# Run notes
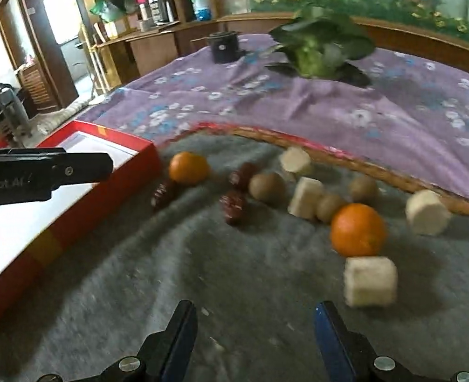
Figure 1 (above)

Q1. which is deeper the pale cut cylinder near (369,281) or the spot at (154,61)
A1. the spot at (154,61)

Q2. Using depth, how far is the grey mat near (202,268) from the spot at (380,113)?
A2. around 25.0 cm

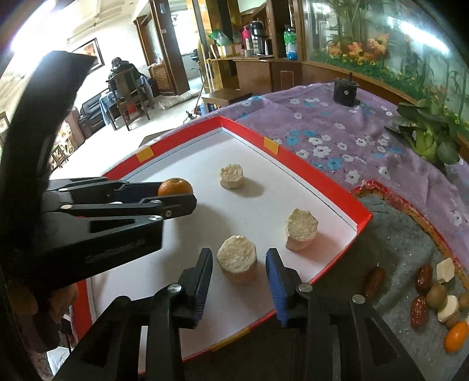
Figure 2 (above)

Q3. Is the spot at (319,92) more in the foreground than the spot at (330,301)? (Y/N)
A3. N

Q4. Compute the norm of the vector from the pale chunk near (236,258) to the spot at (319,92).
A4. around 47.5 cm

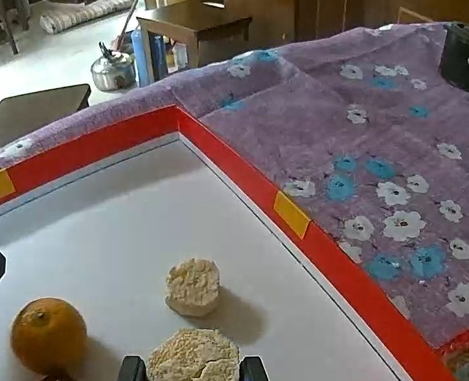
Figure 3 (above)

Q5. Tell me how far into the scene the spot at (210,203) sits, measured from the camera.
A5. around 23.0 cm

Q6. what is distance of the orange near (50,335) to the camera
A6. around 13.5 cm

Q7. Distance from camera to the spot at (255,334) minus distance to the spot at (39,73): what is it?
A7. around -196.9 cm

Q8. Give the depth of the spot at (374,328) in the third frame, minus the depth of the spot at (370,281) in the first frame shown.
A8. 2.6 cm

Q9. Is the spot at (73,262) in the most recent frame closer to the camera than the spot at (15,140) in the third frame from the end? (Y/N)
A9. Y

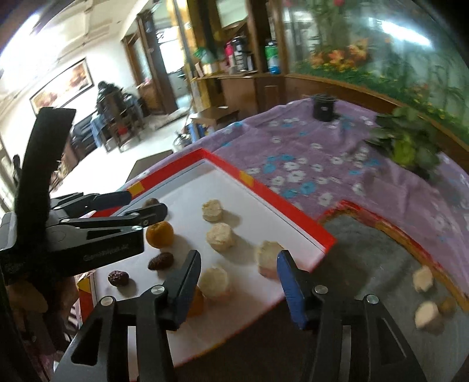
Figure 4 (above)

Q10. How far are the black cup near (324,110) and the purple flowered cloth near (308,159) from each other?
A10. around 19.7 cm

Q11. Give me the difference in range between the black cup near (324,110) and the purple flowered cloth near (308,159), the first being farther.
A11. around 7.7 cm

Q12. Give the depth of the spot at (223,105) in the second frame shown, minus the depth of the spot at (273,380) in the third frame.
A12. 102.9 cm

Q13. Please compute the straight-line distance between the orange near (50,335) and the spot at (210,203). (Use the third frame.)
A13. around 12.1 cm

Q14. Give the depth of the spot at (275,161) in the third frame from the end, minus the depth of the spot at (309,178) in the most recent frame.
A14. -3.7 cm

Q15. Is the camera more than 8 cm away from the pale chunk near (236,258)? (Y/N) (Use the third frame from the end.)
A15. Y

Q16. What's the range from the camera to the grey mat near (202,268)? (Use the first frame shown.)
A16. around 18.4 cm

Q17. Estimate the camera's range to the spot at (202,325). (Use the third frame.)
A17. around 16.9 cm

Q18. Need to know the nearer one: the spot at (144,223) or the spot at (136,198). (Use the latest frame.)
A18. the spot at (144,223)

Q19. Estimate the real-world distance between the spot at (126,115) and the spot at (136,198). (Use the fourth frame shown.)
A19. around 300.9 cm

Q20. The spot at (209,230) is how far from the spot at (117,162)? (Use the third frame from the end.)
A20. around 24.1 cm

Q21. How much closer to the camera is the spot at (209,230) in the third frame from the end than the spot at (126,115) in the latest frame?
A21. 212.5 cm

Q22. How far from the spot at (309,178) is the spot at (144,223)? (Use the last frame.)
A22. around 21.4 cm

